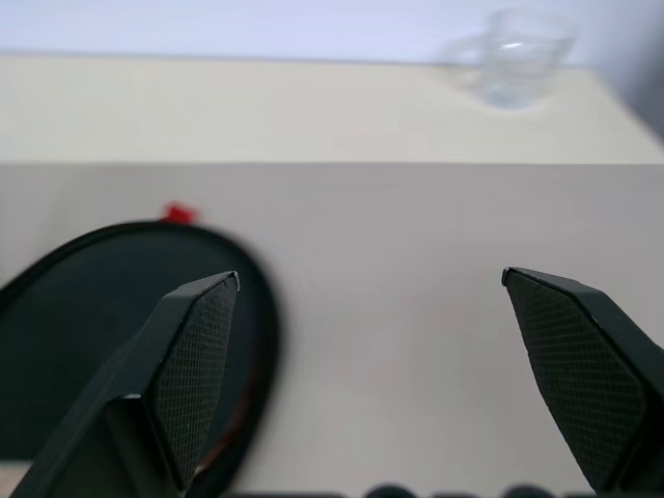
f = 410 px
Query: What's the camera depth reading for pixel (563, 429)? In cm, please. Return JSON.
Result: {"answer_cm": 8.1}
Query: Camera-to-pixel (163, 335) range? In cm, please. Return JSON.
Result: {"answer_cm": 6.8}
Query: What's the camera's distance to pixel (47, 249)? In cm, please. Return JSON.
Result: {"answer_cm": 31.4}
